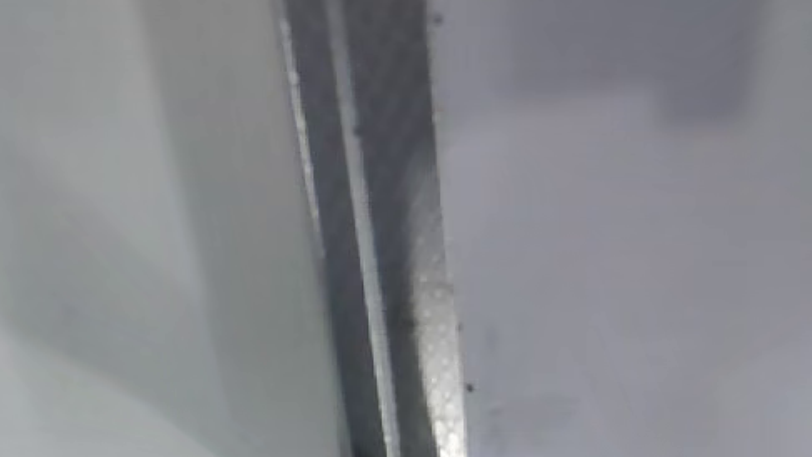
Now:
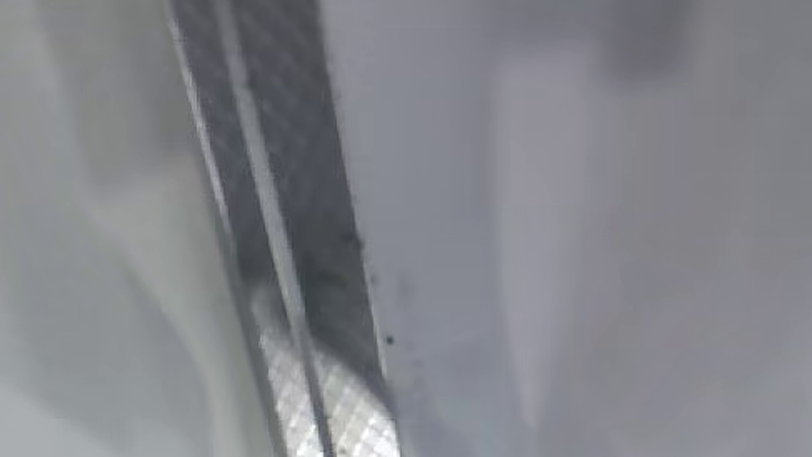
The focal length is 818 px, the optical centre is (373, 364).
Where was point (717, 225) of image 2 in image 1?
[811, 259]
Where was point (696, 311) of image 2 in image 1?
[780, 349]
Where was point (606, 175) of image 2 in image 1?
[695, 199]
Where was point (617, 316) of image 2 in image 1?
[695, 351]
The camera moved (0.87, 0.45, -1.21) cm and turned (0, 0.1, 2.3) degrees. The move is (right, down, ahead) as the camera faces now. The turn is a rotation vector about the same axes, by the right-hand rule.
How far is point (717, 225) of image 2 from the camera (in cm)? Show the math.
Match in image 1: (811, 259)
Lens distortion: small
Corrected for the turn = (811, 259) rotated by (0, -0.1, -2.3) degrees = (805, 242)
Disparity in x = 805 - 717 = 88 px
Pixels from centre = 805 - 373 = 432 px
Depth = (focal length × move right - pixels from centre × move ahead) / disparity = (818 × 0.87 - 432 × (-1.21)) / 88 = (711.66 - (-522.72)) / 88 = 1234.38 / 88 = 14.0 cm
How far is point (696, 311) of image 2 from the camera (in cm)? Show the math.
Match in image 1: (780, 349)
Lens distortion: small
Corrected for the turn = (780, 349) rotated by (0, -0.1, -2.3) degrees = (777, 333)
Disparity in x = 777 - 696 = 81 px
Pixels from centre = 777 - 373 = 404 px
Depth = (focal length × move right - pixels from centre × move ahead) / disparity = (818 × 0.87 - 404 × (-1.21)) / 81 = (711.66 - (-488.84)) / 81 = 1200.5 / 81 = 14.8 cm
